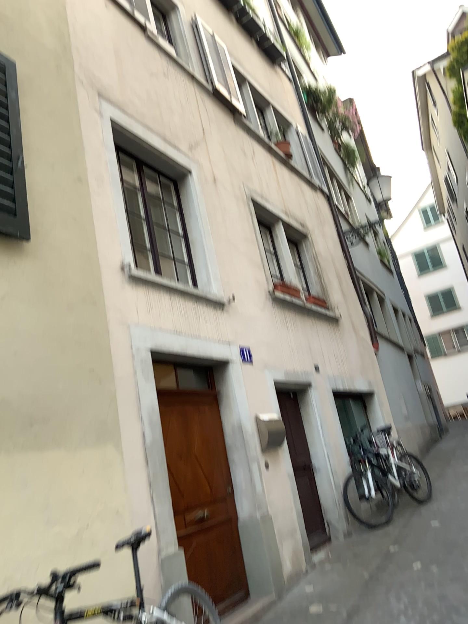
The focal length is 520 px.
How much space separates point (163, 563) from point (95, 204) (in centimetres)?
247

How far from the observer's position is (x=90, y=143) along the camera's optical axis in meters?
4.01

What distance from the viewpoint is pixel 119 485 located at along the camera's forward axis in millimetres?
3172

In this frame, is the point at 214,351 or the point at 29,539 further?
the point at 214,351

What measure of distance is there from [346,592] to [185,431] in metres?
1.78

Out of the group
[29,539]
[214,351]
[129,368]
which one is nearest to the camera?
[29,539]

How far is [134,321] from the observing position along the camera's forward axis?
3.77 m

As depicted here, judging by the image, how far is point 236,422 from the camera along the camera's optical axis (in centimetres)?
463

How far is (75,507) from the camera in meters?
2.82

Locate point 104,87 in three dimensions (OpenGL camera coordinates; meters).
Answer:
(-1.12, 1.92, -4.50)

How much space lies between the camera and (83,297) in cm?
342

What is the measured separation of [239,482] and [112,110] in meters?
3.41

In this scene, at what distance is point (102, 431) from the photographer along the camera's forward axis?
10.5 feet

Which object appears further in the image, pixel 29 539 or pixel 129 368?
pixel 129 368

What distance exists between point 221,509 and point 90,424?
173cm

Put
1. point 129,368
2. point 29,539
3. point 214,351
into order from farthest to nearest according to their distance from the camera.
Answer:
1. point 214,351
2. point 129,368
3. point 29,539

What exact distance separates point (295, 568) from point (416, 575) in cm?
107

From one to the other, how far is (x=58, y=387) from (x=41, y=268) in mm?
732

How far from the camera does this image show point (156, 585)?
10.3 feet

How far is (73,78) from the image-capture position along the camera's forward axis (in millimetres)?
3982

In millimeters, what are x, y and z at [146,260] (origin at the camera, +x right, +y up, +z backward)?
(-753, 420, -4430)

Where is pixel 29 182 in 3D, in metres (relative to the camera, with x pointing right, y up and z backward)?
(-1.30, 0.80, -3.29)
